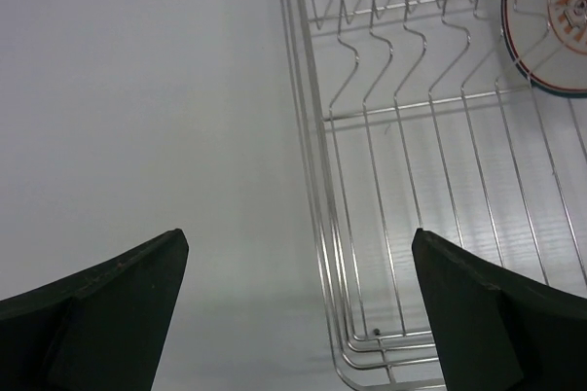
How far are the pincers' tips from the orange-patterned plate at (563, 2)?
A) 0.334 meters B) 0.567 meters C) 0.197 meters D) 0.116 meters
A
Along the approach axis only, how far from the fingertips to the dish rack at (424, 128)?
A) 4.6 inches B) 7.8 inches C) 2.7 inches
B
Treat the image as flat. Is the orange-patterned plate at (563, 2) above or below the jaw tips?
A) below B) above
B
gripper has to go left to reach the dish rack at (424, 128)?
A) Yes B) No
B
